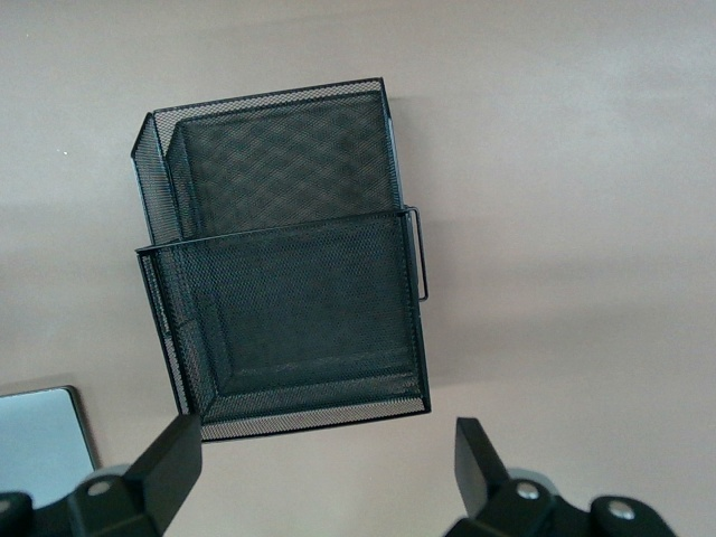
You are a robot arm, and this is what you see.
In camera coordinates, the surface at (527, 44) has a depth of 50 cm.
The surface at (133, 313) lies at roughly 56 cm from the camera.
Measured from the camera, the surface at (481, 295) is 56 cm away.
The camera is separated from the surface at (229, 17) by 49 cm.
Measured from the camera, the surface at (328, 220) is 39 cm away.
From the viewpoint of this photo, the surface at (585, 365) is 57 cm away.
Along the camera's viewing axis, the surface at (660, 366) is 57 cm out.
